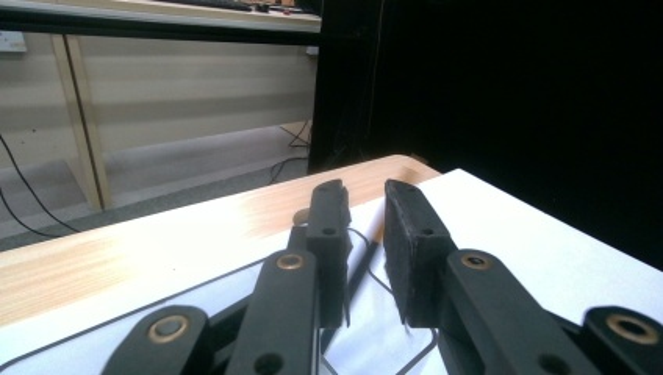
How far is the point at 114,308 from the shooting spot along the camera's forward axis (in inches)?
8.42

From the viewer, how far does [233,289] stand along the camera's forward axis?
0.783 feet

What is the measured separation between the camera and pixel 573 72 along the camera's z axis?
0.862m

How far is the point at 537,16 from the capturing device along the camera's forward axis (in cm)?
90.5

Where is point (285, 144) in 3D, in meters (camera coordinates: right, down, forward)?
(-0.278, -0.259, 2.037)

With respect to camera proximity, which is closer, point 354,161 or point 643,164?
point 643,164

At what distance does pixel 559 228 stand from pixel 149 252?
1.400 ft

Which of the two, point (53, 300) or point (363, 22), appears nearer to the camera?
point (53, 300)

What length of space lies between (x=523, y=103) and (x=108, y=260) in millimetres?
1047

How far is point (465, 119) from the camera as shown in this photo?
3.639 feet

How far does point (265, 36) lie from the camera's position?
37.78 inches

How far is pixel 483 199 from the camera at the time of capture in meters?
0.421

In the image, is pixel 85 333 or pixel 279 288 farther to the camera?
pixel 85 333

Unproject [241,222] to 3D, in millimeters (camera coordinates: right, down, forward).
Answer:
(-91, 35, 341)

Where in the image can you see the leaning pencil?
(360, 271)

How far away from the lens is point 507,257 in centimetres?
32.7

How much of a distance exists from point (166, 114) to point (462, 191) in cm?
118.8

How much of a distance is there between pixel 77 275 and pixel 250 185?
141.1 cm
